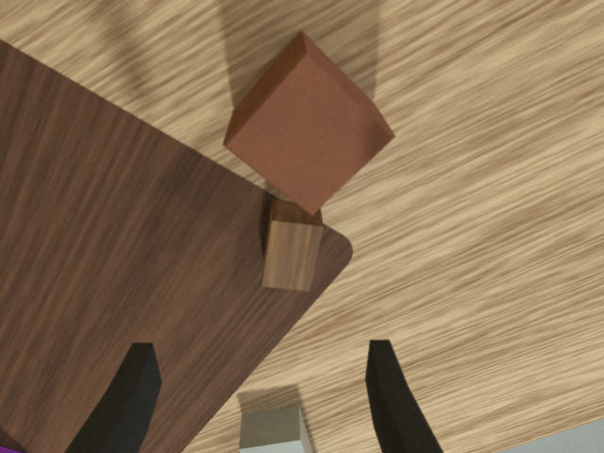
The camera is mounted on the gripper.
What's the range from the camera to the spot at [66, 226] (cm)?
Around 20.0 cm.
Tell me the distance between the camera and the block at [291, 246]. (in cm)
The camera is 18.8 cm from the block at [291, 246].
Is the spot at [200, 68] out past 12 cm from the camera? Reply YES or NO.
YES
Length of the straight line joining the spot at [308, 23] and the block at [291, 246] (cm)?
approx 8.8 cm
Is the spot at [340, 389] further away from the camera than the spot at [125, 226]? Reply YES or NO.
YES
